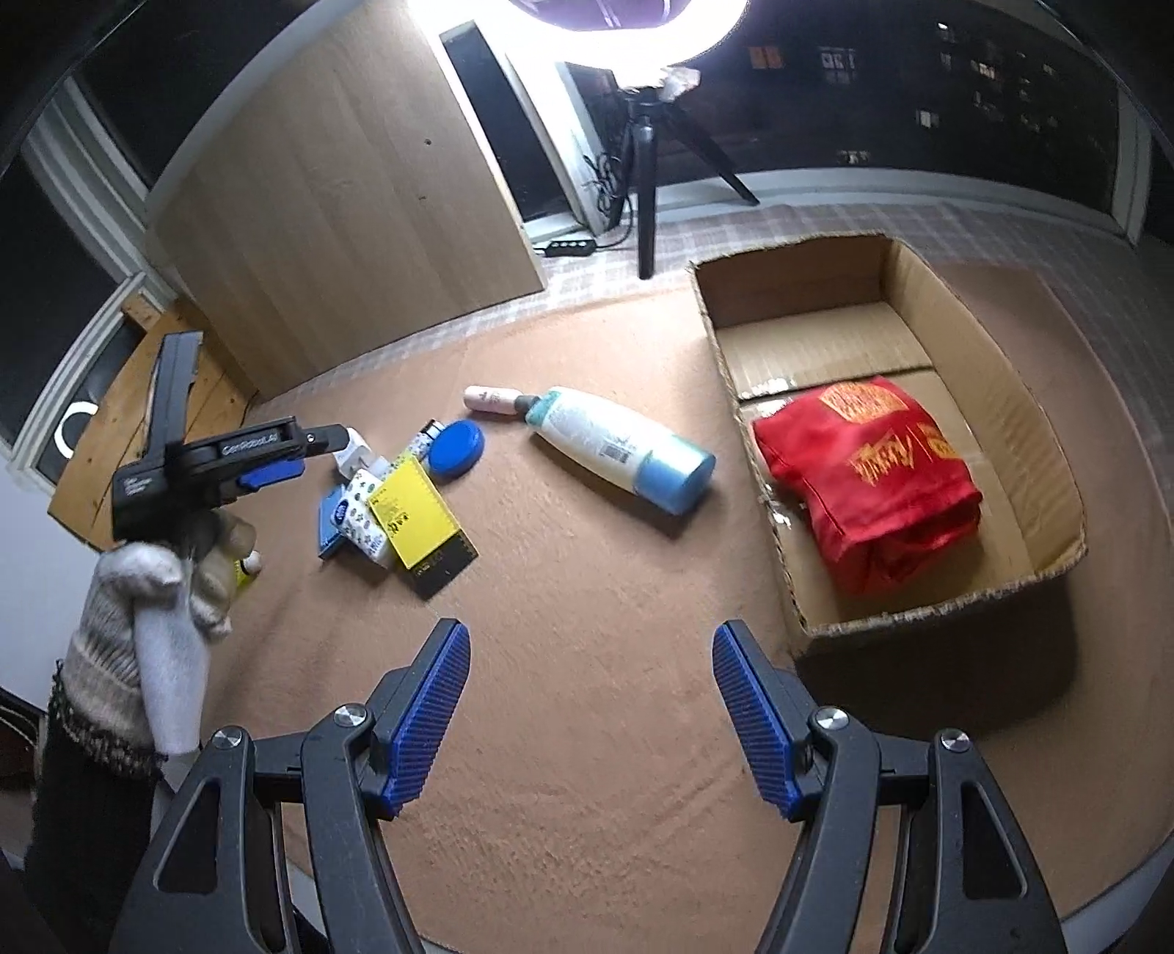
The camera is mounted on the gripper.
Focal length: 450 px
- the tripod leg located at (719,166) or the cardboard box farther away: The tripod leg.
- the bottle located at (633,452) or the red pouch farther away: The bottle.
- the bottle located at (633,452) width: 4.6 centimeters.
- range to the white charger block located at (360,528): 31.0 centimeters.
